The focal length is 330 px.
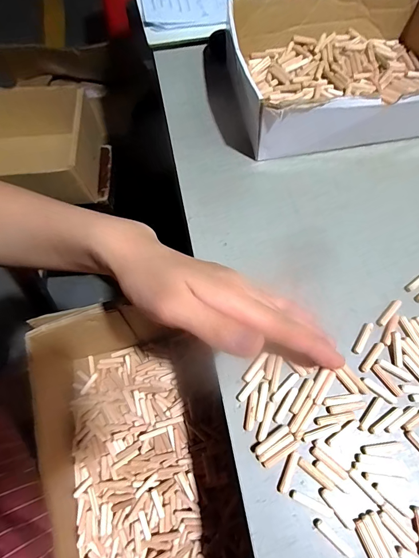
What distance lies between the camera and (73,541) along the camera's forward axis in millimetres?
324

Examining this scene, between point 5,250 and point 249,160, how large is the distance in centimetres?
24.4

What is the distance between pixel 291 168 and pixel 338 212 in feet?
0.221

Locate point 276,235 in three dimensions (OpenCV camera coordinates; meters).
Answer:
(0.066, -0.039, 0.315)

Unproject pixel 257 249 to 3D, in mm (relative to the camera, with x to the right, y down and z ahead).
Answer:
(48, -25, 309)

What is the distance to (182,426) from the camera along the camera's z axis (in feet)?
1.163

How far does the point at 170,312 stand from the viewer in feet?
0.682

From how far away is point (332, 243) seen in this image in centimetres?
30.7

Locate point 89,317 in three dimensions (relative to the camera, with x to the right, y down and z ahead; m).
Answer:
(-0.122, 0.043, 0.359)

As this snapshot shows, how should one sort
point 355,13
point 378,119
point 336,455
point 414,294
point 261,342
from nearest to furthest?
point 261,342
point 336,455
point 414,294
point 378,119
point 355,13

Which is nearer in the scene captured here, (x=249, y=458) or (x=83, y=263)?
(x=249, y=458)

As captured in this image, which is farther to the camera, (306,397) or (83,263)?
(83,263)

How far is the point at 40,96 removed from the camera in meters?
0.734

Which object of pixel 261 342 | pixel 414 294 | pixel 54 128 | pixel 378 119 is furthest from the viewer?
pixel 54 128

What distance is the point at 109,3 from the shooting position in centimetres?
116.7

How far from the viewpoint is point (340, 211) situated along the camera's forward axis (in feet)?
1.060

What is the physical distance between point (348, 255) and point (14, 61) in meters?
1.134

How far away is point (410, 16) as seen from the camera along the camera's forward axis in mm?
389

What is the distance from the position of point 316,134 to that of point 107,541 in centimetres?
45.4

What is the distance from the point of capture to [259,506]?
0.714ft

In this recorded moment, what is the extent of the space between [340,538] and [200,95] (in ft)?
1.434

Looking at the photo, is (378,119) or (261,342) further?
(378,119)

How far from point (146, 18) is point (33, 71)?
0.788 metres
